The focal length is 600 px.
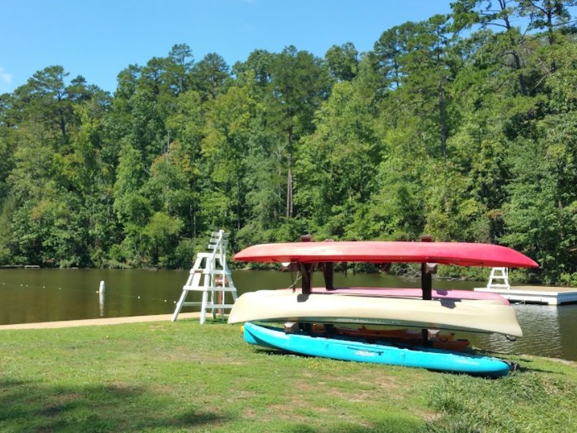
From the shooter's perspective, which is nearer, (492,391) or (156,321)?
(492,391)

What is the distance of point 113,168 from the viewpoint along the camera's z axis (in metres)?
63.3

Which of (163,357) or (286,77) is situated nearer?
(163,357)

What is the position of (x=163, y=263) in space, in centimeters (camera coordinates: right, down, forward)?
(-1177, 445, 5582)

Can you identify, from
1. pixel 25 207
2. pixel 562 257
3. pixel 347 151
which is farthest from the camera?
pixel 25 207

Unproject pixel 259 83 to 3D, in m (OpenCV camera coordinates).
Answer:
(-3.56, -16.19, 72.92)

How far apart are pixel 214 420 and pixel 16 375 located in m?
3.26

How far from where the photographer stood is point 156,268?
5532cm

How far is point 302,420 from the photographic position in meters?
6.37

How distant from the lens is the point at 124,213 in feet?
193

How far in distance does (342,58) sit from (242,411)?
7248cm

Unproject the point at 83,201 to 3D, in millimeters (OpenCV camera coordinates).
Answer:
(-21774, -1574, 62258)

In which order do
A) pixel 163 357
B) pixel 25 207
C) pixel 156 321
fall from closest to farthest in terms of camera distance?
pixel 163 357 < pixel 156 321 < pixel 25 207

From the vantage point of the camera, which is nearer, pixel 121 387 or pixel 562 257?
pixel 121 387

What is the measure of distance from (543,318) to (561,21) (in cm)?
2815

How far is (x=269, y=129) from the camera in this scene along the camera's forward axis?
184ft

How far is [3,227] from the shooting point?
58737mm

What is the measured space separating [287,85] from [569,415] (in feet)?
165

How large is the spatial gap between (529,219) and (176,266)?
32.0m

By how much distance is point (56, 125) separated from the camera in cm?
6995

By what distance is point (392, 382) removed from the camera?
8685mm

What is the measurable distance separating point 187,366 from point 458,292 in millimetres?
5858

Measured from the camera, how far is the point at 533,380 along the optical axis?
9.43 metres
